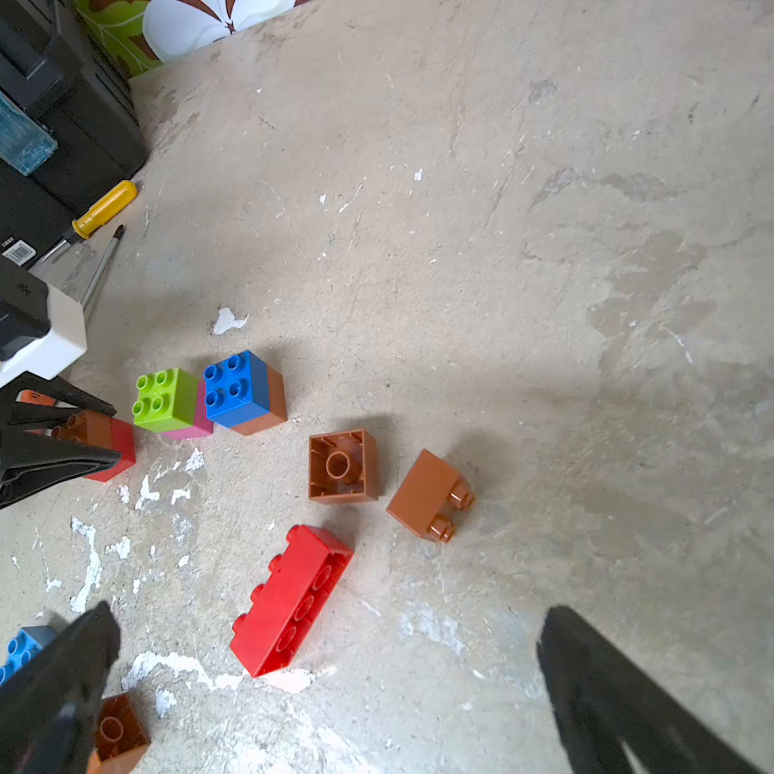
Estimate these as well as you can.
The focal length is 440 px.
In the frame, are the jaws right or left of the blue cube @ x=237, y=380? right
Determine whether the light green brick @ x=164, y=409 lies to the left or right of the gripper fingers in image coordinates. left
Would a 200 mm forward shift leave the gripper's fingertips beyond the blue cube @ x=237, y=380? yes
